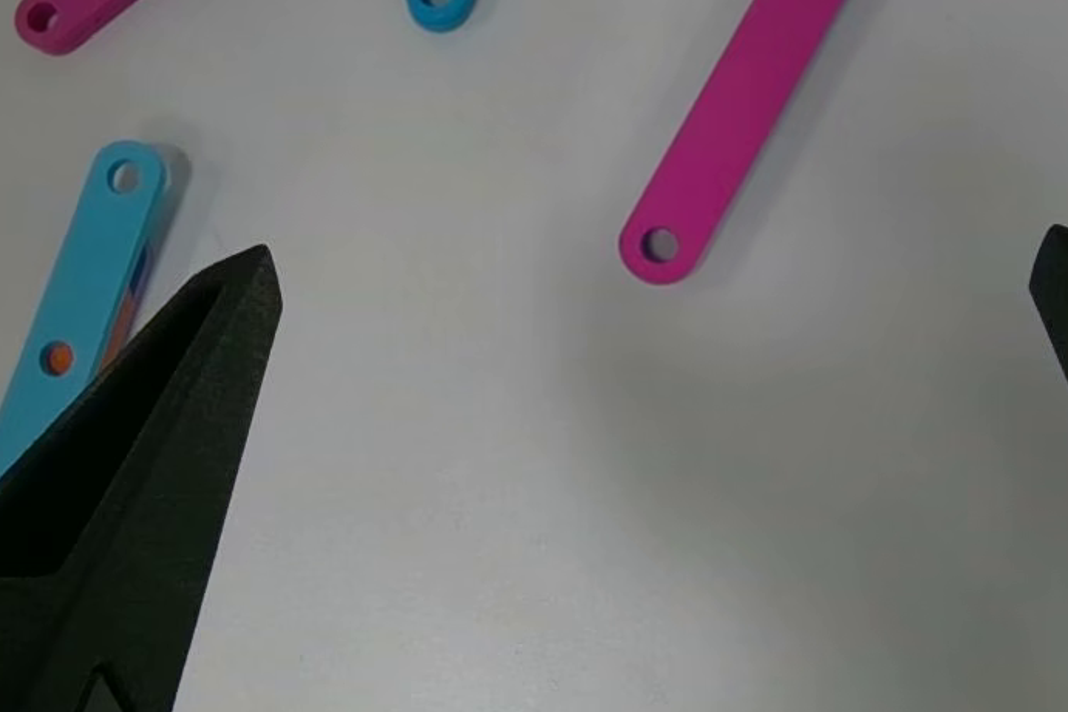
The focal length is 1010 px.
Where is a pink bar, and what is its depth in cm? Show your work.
Position in the image: (765, 57)
Opposite edges: (729, 40), (801, 80)
Apparent size = √((801 - 729)² + (80 - 40)²) = 82 px
Actual size ≈ 2.0 cm
Distance = focal length · actual size / apparent size = 1010 · 2.0 / 82 = 24.6 cm
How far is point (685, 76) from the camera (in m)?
0.264
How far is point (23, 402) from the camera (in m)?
0.255
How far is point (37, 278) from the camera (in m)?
0.272
